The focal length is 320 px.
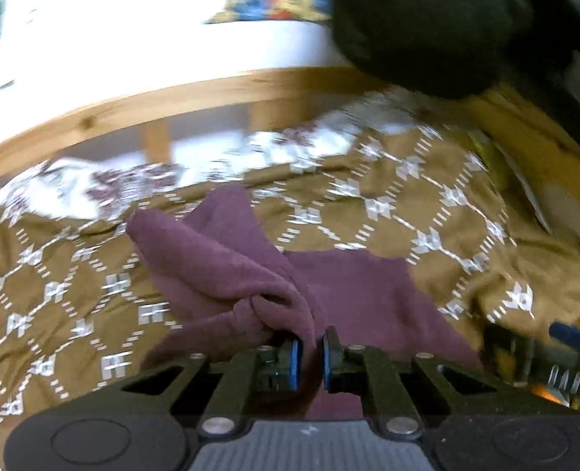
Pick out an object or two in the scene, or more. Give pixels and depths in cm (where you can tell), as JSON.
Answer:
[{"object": "maroon shirt", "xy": [223, 261]}, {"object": "wooden bed rail", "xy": [160, 101], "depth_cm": 43.5}, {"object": "brown patterned blanket", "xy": [54, 295], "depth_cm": 31.5}]

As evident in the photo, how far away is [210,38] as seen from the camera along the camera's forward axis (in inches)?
17.86

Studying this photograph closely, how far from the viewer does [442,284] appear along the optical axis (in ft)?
1.043

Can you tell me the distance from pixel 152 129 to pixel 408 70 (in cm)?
38.7

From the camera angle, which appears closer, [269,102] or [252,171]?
[252,171]

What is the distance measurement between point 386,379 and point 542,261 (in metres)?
0.378

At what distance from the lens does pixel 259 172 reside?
1.316ft

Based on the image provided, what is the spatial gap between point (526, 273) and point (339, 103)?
17.09 inches

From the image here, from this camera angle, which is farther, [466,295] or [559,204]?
[559,204]

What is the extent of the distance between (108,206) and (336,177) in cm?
33.8

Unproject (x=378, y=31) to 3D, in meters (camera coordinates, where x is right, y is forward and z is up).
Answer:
(0.090, 0.277, 0.223)

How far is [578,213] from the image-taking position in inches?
13.29

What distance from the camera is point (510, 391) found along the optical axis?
0.192 ft

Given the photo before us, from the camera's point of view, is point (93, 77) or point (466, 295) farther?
point (93, 77)

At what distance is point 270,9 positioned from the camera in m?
0.456

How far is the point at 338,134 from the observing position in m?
0.470

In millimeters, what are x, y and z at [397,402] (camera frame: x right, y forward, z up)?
(25, 65, -40)

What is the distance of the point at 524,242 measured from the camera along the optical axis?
32.7cm
